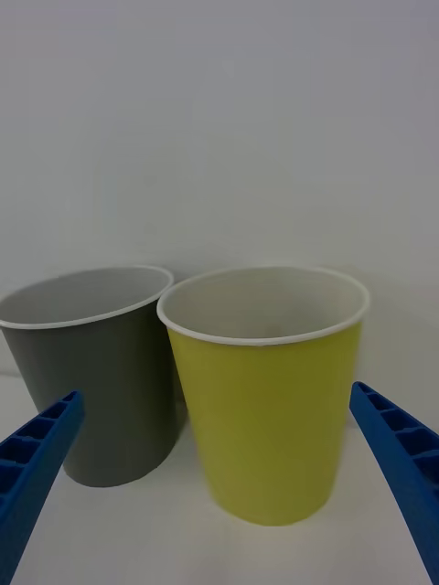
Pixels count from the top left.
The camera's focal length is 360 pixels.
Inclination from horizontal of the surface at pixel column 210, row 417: 84 degrees
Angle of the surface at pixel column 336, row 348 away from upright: 11 degrees
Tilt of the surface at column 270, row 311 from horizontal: 90 degrees
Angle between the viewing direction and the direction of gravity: 70 degrees
